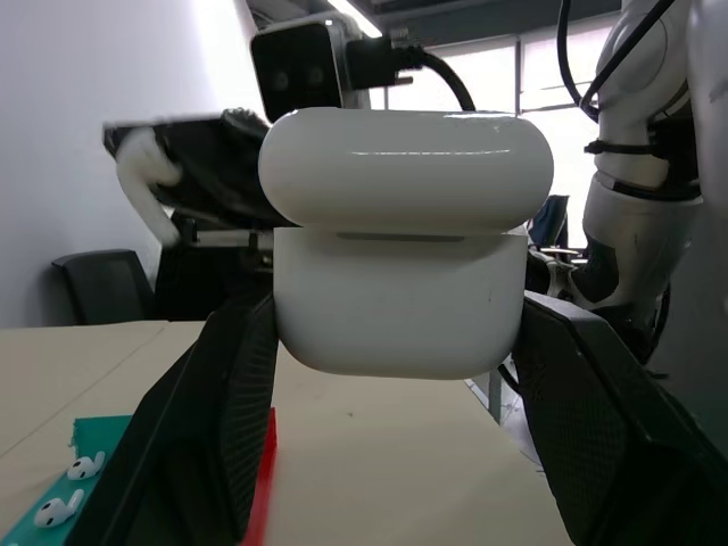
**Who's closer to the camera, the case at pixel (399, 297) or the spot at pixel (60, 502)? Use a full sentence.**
For the case at pixel (399, 297) versus the spot at pixel (60, 502), closer to the camera is the case at pixel (399, 297).

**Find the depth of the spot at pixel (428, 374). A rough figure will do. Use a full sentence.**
From the viewpoint of this photo, the spot at pixel (428, 374) is 9 centimeters away.

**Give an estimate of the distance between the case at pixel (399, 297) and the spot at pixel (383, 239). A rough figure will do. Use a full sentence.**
Measured in 3D, the distance from the case at pixel (399, 297) to the spot at pixel (383, 239) is 1 centimeter.

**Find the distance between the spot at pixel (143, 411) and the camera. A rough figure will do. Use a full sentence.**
In camera coordinates, the spot at pixel (143, 411) has a depth of 6 centimeters.

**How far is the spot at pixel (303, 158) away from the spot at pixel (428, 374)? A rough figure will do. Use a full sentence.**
In the real scene, the spot at pixel (303, 158) and the spot at pixel (428, 374) are separated by 5 centimeters, point to point.

